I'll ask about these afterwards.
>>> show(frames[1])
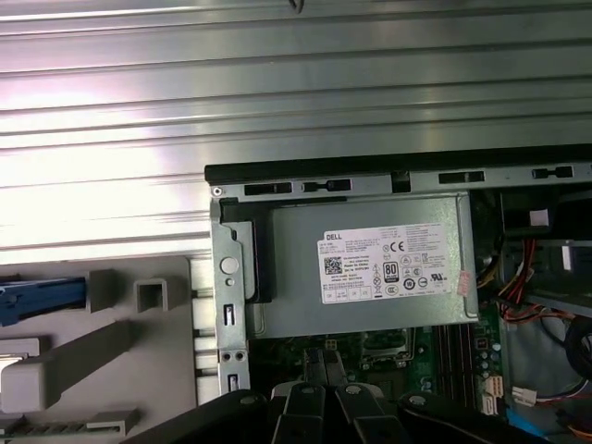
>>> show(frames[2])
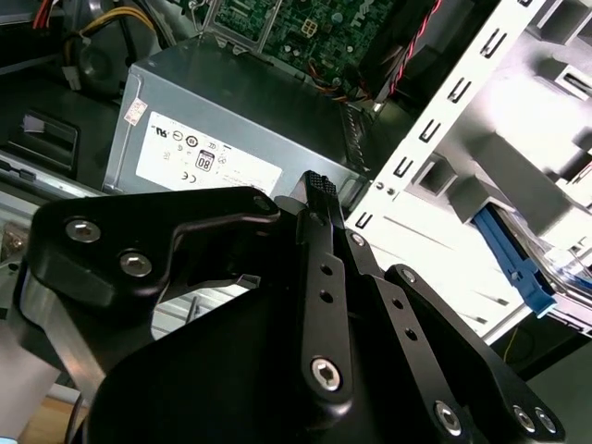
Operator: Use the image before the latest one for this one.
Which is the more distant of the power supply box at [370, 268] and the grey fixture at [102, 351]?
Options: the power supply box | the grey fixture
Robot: the grey fixture
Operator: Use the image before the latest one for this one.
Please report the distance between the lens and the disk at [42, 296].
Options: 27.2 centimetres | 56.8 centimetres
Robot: 27.2 centimetres
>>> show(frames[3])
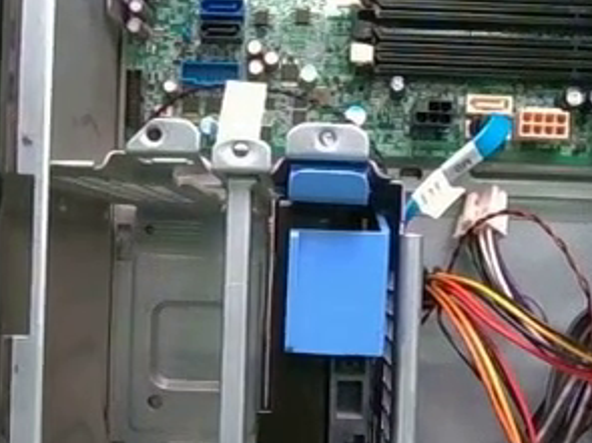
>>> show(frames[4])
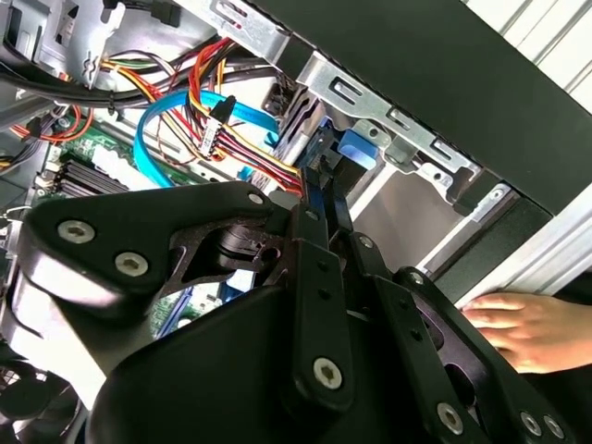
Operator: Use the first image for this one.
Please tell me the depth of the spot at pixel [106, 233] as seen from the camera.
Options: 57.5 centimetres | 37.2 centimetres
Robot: 37.2 centimetres
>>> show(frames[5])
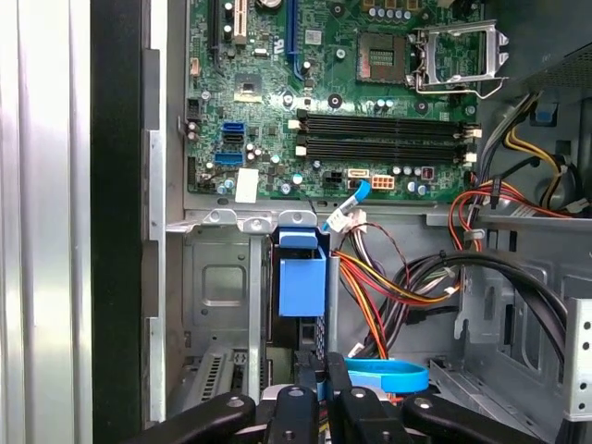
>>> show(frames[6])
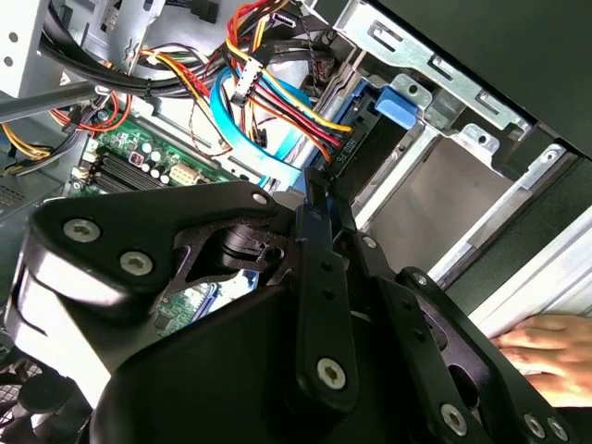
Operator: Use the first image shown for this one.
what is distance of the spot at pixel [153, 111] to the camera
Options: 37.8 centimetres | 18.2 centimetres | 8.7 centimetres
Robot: 37.8 centimetres
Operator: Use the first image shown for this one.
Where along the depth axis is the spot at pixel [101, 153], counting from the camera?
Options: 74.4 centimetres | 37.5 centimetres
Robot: 37.5 centimetres
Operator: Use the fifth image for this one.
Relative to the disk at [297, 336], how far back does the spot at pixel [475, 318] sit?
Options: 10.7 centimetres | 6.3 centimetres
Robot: 10.7 centimetres
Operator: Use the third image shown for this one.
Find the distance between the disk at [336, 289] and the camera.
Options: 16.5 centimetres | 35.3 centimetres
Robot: 16.5 centimetres
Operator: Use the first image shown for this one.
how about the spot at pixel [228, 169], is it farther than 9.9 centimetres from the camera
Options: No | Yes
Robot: Yes
